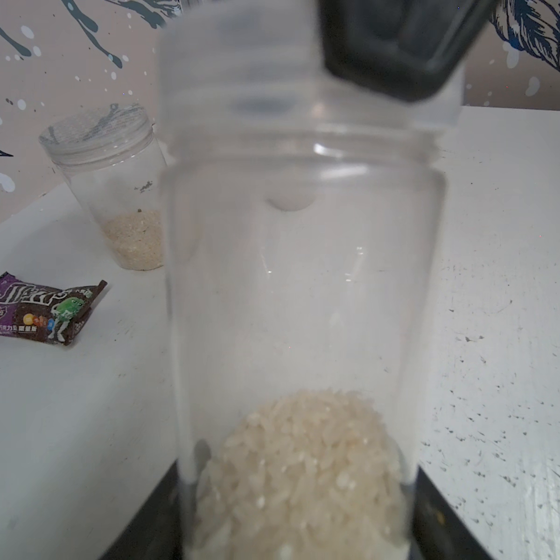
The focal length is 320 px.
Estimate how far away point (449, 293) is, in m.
0.261
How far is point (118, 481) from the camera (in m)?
0.191
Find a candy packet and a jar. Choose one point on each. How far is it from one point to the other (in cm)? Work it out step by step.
Candy packet: at (19, 310), depth ~ 26.5 cm
Jar: at (100, 144), depth ~ 23.3 cm
Gap in the image plane ~ 14.7 cm
Depth gap = 26.5 - 23.3 = 3.2 cm
Total distance = sqrt(gap in the image plane**2 + depth gap**2) = sqrt(14.7**2 + 3.2**2) = 15.0 cm
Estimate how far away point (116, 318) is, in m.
0.277
